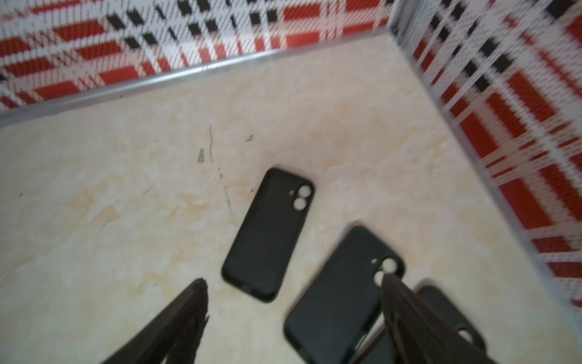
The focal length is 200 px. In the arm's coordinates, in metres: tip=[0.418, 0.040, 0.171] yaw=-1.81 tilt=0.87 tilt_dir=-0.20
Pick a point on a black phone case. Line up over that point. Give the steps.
Black phone case: at (261, 249)
Where the gripper would land: (300, 279)
Offset right in the picture ~ -0.048 m
Offset up in the picture ~ 0.033 m
Picture right, in the arm's axes = (cos(yaw), sin(yaw)) = (cos(-1.81), sin(-1.81)) = (-0.237, -0.972)
Picture up, in the arm's axes = (-sin(yaw), cos(yaw)) = (0.972, -0.237)
Move = offset right * picture right + offset up * picture up = -0.048 * (-0.237, -0.972) + 0.033 * (0.972, -0.237) = (0.043, 0.039) m
Goal = tip + move = (0.418, 0.040) + (0.043, 0.039) = (0.461, 0.079) m
Length of the move = sqrt(0.043**2 + 0.039**2) = 0.058 m
Already lined up (within 0.02 m)? 0.058 >= 0.02, so no
